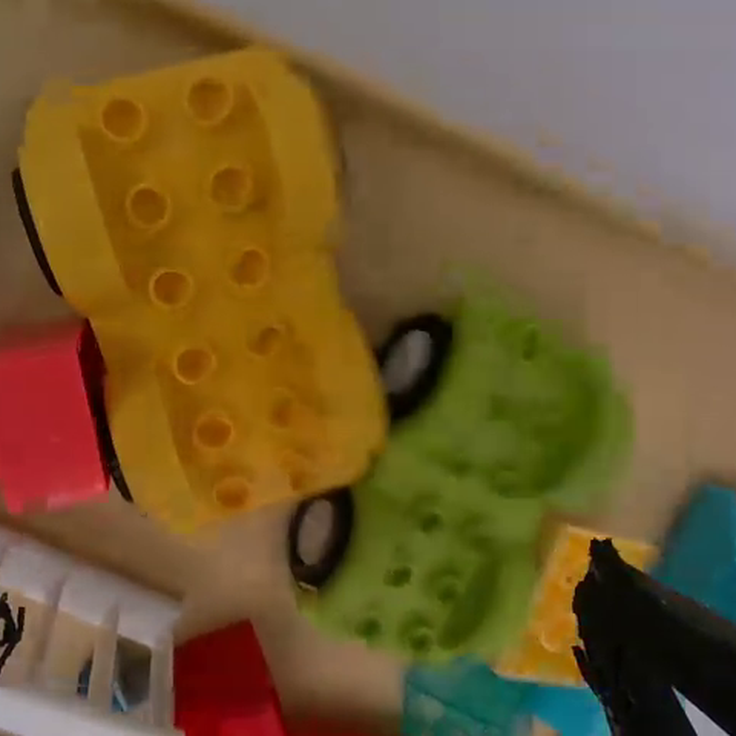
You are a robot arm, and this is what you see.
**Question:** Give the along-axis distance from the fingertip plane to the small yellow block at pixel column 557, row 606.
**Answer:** 5.6 cm along the approach axis.

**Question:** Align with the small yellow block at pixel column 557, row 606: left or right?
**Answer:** Pretty sure it's right.

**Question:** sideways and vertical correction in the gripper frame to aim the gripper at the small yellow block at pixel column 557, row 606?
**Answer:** It's 8.0 cm right and 6.4 cm down.

